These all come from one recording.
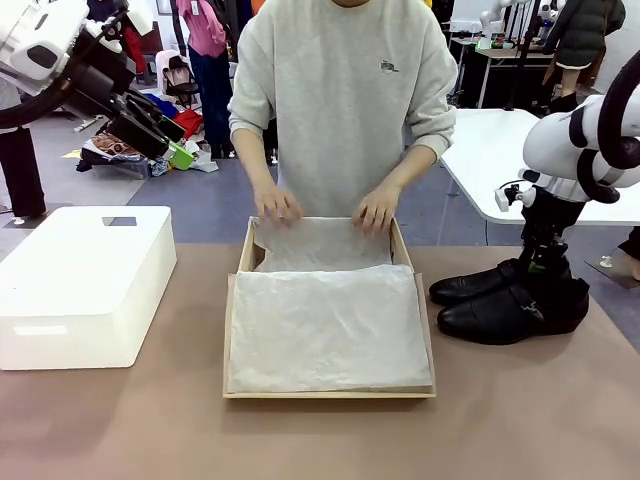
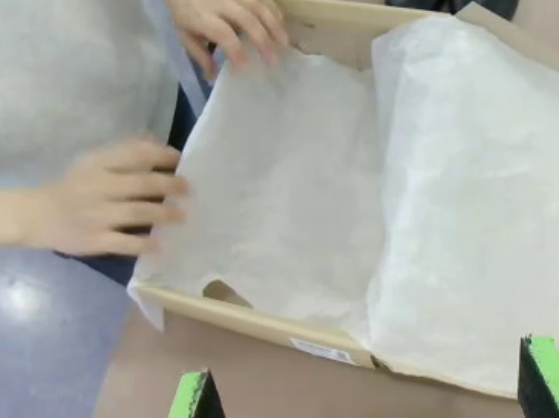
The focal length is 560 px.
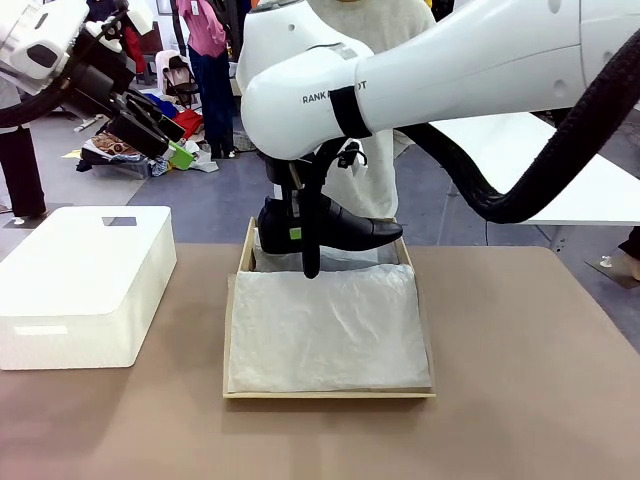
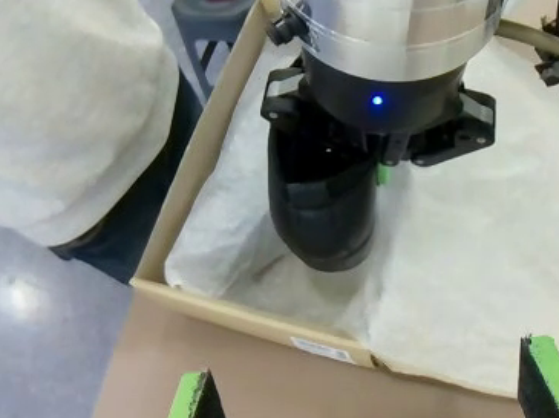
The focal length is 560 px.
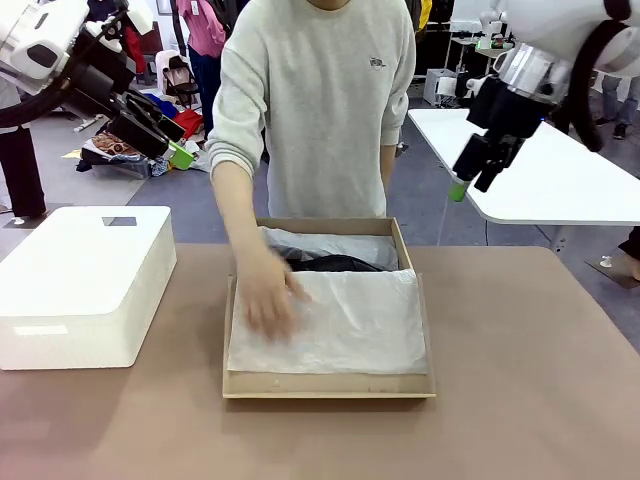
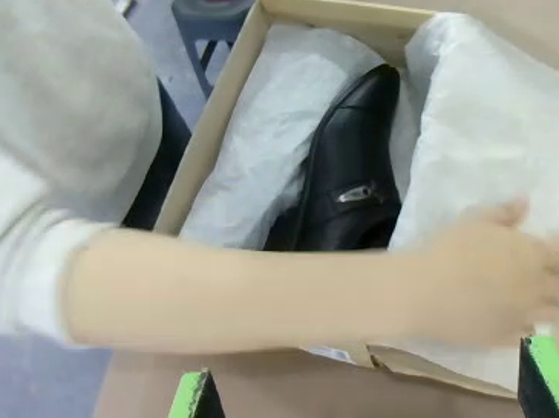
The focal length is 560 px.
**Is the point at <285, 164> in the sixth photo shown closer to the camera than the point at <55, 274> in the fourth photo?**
yes

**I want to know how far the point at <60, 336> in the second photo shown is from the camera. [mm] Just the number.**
1697

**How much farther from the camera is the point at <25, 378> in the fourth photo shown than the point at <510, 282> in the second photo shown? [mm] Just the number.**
1220

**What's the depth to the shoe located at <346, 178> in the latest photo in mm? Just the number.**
497

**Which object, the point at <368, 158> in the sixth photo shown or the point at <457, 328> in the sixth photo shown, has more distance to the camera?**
point at <368, 158> in the sixth photo shown

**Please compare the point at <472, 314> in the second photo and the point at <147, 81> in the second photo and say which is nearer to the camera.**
point at <472, 314> in the second photo

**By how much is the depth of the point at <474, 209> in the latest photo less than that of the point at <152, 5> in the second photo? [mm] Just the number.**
1635

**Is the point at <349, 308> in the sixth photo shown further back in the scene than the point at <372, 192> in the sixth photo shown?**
no

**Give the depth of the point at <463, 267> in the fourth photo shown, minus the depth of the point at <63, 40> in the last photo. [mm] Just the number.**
-78

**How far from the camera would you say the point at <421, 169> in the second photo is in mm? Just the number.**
442

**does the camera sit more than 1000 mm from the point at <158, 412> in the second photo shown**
no

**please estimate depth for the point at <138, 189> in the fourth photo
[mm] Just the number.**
700

